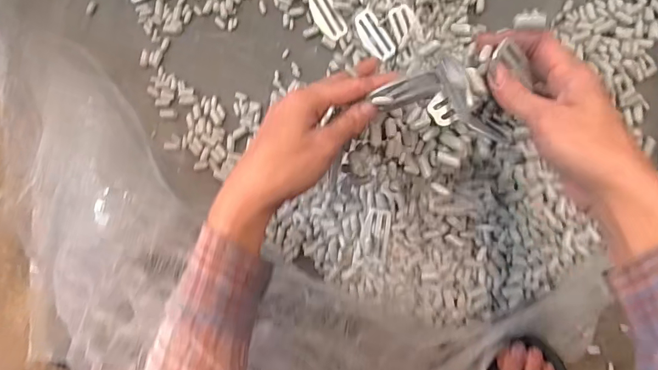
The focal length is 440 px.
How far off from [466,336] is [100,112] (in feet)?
1.479

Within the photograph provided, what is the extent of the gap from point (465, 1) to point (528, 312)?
1.126ft

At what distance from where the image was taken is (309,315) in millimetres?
461

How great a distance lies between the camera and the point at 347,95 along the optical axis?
1.020 feet

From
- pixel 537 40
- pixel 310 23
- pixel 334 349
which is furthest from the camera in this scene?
pixel 310 23

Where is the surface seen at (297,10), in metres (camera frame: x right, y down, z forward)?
(-0.038, -0.213, 0.541)

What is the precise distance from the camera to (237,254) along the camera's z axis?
0.268m

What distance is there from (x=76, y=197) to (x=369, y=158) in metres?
0.310

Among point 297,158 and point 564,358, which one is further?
point 564,358

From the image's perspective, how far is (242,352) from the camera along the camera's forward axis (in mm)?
283

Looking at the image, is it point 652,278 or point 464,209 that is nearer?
point 652,278

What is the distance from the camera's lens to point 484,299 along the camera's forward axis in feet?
1.490

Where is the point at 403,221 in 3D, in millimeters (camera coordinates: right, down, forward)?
(76, 37, 451)

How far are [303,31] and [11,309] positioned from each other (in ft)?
2.170

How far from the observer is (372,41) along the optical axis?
513mm

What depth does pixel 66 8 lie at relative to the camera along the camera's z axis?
1.881 ft

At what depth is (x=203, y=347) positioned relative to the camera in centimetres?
25.7

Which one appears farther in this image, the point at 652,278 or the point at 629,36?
the point at 629,36

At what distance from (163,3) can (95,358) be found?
42.2 cm

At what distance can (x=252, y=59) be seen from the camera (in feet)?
1.781

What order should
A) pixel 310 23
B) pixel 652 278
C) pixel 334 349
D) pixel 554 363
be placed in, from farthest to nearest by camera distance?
1. pixel 310 23
2. pixel 554 363
3. pixel 334 349
4. pixel 652 278

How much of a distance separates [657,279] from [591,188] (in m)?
0.060

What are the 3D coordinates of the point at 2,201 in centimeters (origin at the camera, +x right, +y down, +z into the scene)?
(-33.6, 1.7, 45.4)
